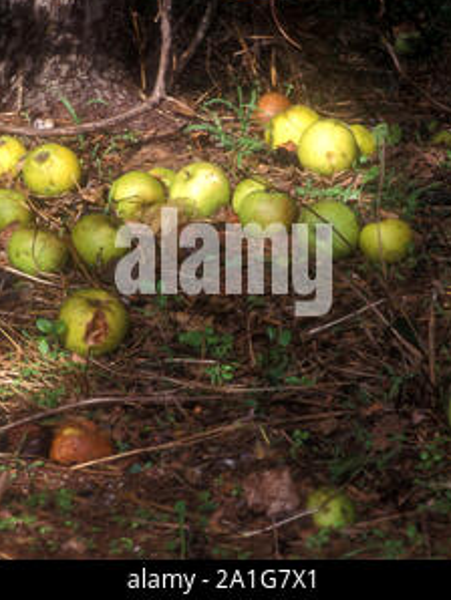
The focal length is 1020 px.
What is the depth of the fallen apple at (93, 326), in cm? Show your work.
Opposite edges: (58, 321), (128, 321)
True size ≈ 22.7 cm
Apparent size = 128 - 58 = 70 px
Distance = focal length × true size / apparent size = 1020 × 22.7 / 70 = 330.8 cm
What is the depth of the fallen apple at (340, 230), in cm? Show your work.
Opposite edges: (299, 221), (359, 222)
True size ≈ 21.6 cm
Apparent size = √((359 - 299)² + (222 - 221)²) = 60 px
Distance = focal length × true size / apparent size = 1020 × 21.6 / 60 = 367.2 cm
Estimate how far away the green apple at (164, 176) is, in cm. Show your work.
Opposite edges: (150, 169), (170, 187)
True size ≈ 10.8 cm
Apparent size = √((170 - 150)² + (187 - 169)²) = 27 px
Distance = focal length × true size / apparent size = 1020 × 10.8 / 27 = 408.0 cm
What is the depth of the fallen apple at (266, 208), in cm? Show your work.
Opposite edges: (236, 210), (297, 210)
True size ≈ 22.2 cm
Apparent size = 297 - 236 = 61 px
Distance = focal length × true size / apparent size = 1020 × 22.2 / 61 = 371.2 cm
